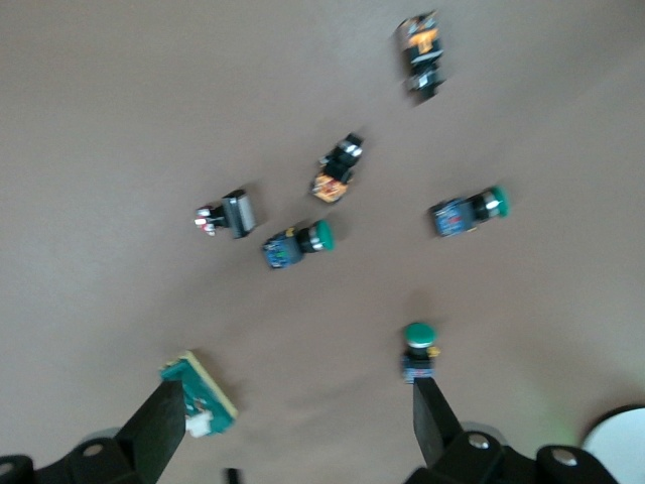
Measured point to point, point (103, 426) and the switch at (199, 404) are 0.188 meters apart.
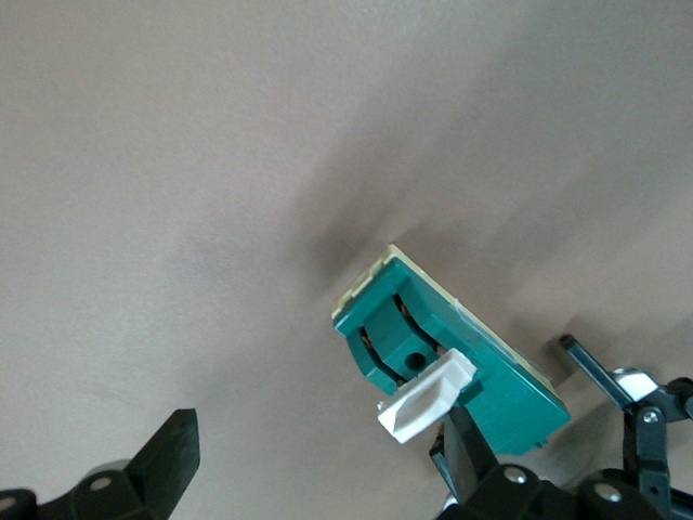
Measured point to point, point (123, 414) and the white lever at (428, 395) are 0.191 meters apart.
